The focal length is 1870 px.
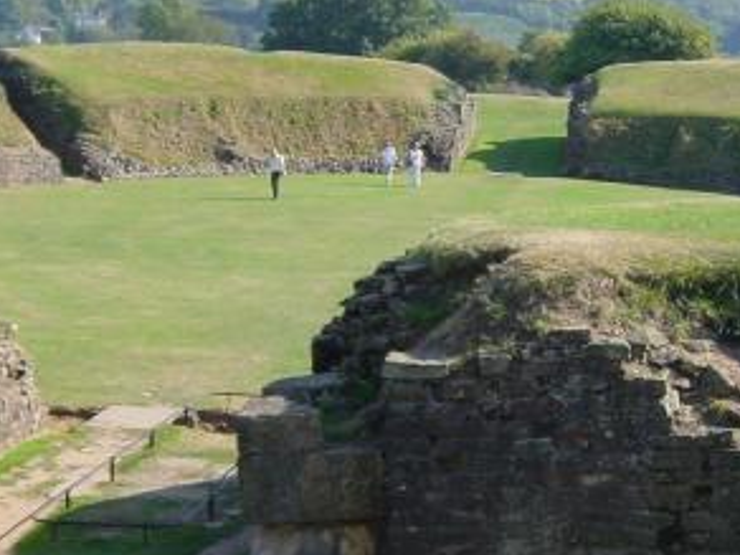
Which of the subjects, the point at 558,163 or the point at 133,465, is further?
the point at 558,163

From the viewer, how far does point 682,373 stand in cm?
1492

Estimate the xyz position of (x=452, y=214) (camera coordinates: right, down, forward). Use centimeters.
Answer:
(189, -145, 4311)

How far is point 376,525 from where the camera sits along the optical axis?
15104 mm

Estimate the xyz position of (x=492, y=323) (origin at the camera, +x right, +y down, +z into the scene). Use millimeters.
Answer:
(1004, 372, 15302)

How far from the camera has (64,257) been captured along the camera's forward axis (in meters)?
35.7

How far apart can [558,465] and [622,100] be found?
47.8m

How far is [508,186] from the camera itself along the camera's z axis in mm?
51676

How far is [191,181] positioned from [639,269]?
40.5m

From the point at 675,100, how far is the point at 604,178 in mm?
5842

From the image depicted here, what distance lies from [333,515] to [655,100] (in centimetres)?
4785

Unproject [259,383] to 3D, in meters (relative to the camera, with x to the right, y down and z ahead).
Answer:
(-1.42, 1.38, 24.33)

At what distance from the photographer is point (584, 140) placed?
58568mm

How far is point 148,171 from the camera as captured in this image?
57.3 metres

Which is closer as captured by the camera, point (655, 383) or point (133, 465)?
point (655, 383)

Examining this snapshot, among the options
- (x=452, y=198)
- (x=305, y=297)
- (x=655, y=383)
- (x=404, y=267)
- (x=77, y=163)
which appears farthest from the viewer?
(x=77, y=163)

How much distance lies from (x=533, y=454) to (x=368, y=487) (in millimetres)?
1360

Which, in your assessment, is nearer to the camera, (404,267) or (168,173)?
(404,267)

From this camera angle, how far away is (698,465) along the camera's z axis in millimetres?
14443

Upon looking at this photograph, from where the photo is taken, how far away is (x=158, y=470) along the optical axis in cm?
2082

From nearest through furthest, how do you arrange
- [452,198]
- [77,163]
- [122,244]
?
[122,244] → [452,198] → [77,163]

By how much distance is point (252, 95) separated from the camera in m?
62.6

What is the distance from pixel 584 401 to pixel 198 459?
7594 millimetres
